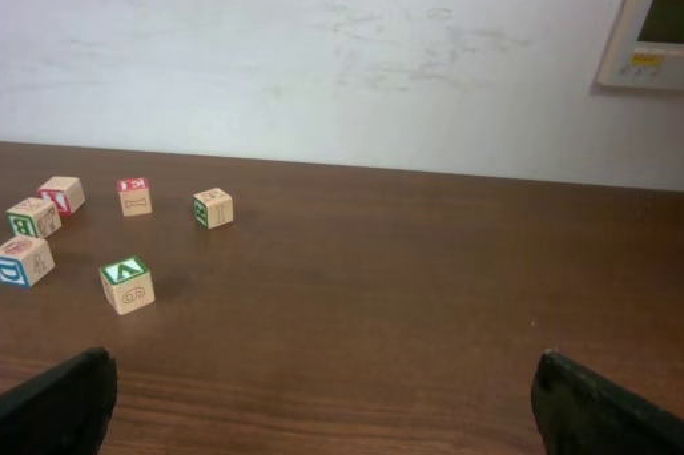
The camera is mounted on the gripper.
[request] How much does the wrist need to advance for the fingertips to be even with the Q-topped wooden cube located at (212, 201)? (Unit: inches)
[reply] about 13 inches
[request] For the next grasp on the Q-topped wooden cube located at (212, 201), shift left or shift right?
[reply] left
